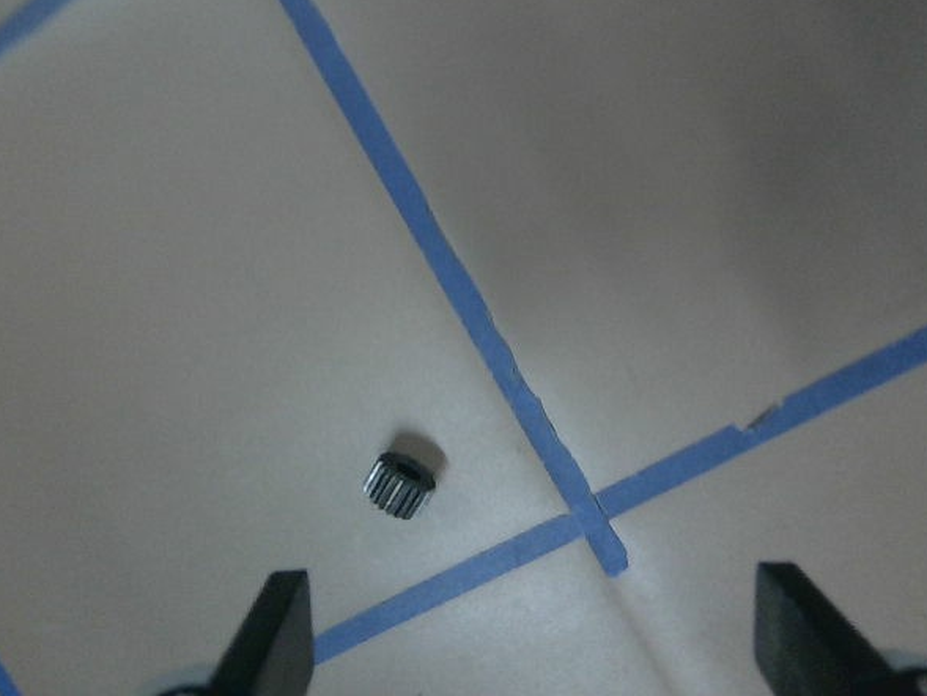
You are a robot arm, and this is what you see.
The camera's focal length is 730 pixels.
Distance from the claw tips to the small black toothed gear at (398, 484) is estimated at 94 millimetres.
